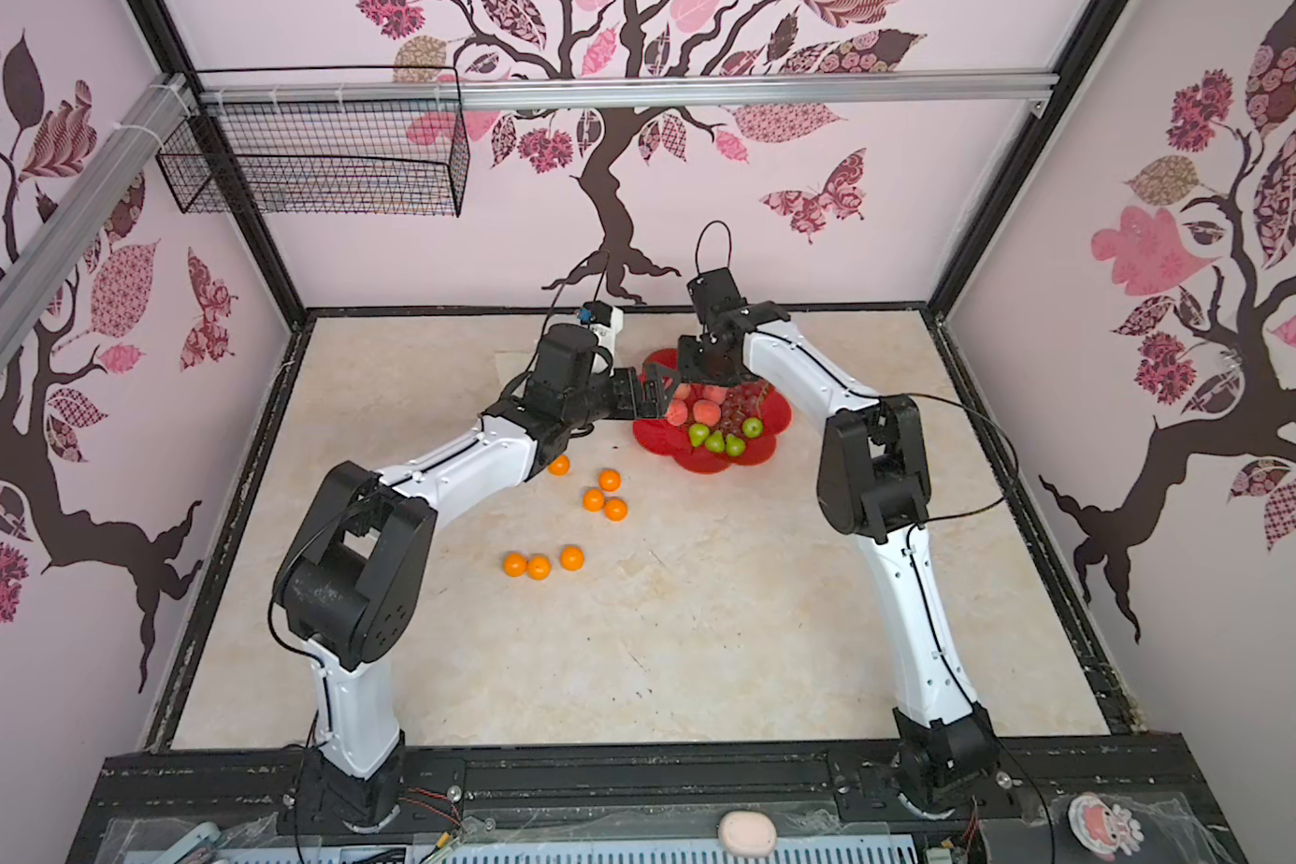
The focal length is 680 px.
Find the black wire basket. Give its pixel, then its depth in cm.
(218, 159), 98.3 cm
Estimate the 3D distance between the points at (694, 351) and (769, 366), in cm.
22.5
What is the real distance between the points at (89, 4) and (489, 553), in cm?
82.8
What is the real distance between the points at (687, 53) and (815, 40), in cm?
17.1
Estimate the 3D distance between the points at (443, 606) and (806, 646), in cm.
47.4
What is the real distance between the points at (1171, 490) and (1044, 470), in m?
0.24
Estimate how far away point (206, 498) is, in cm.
98.0
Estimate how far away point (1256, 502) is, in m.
0.69
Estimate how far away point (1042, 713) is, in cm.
81.0
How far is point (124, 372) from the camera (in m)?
0.82
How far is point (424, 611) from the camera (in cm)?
89.6
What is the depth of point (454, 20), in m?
0.88
